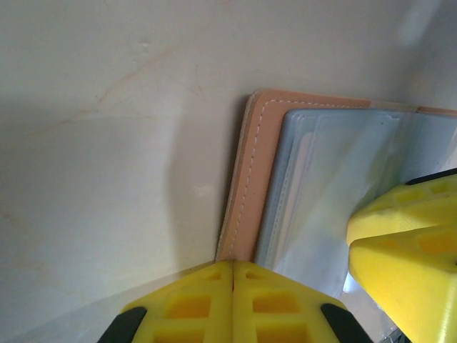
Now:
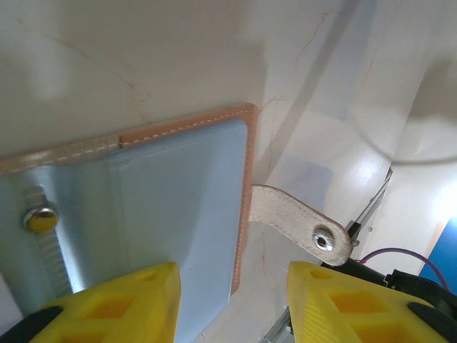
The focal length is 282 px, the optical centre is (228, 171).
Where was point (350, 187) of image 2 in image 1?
out of view
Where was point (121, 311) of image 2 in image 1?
[424, 192]
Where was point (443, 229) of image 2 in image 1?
out of view
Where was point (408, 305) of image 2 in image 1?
on the gripper
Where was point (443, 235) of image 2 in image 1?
out of view
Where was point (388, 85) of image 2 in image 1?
out of view
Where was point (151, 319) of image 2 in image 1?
on the gripper
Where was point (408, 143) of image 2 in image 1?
out of view
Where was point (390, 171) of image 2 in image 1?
out of view
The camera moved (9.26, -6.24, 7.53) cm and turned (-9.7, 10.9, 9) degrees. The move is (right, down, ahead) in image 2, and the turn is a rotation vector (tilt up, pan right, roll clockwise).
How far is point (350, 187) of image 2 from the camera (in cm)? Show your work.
Match in image 1: out of view, so can't triangulate
Depth by eye ≈ 31.6 cm
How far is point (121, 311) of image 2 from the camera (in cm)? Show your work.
Match in image 1: (424, 192)
Lens distortion: small
With the camera's turn undone = (424, 192) rotated by (9.7, -10.9, -9) degrees = (352, 120)
Disparity in x = 352 − 121 = 231 px
Pixels from centre = 352 − 228 = 124 px
Depth = (focal length × move right − pixels from centre × move ahead) / disparity = (282 × 9.26 − 124 × 7.53) / 231 = (2611.32 − 933.72) / 231 = 1677.6 / 231 = 7.3 cm
